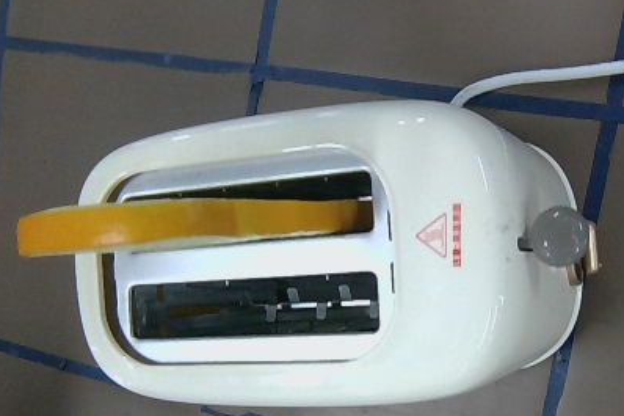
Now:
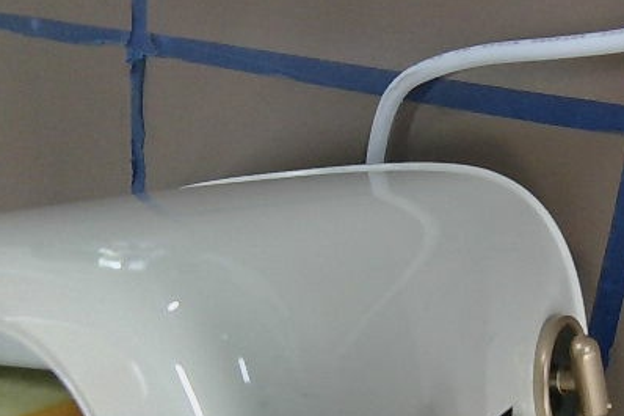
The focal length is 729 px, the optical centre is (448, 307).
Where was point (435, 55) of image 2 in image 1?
[487, 78]
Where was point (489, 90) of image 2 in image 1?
[516, 97]
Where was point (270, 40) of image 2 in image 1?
[365, 69]
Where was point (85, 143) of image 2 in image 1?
hidden
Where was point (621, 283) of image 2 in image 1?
[597, 207]
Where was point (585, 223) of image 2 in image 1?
[575, 173]
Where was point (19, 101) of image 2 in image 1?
[142, 112]
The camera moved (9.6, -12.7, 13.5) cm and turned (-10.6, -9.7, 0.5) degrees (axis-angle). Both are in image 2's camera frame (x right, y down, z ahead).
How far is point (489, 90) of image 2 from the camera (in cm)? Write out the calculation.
In image 1: (516, 97)
Lens distortion: small
Corrected for the turn = (516, 97) rotated by (10.6, 9.7, -0.5) degrees = (652, -71)
Disparity in x = 652 - 489 = 163 px
Pixels from centre = 652 - 448 = 204 px
Depth = (focal length * move right - pixels from centre * move ahead) / disparity = (729 * 9.6 - 204 * 13.5) / 163 = (6998.4 - 2754) / 163 = 4244.4 / 163 = 26.0 cm
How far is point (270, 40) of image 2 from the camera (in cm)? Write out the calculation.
In image 1: (365, 69)
Lens distortion: small
Corrected for the turn = (365, 69) rotated by (10.6, 9.7, -0.5) degrees = (485, -90)
Disparity in x = 485 - 270 = 215 px
Pixels from centre = 485 - 448 = 37 px
Depth = (focal length * move right - pixels from centre * move ahead) / disparity = (729 * 9.6 - 37 * 13.5) / 215 = (6998.4 - 499.5) / 215 = 6498.9 / 215 = 30.2 cm
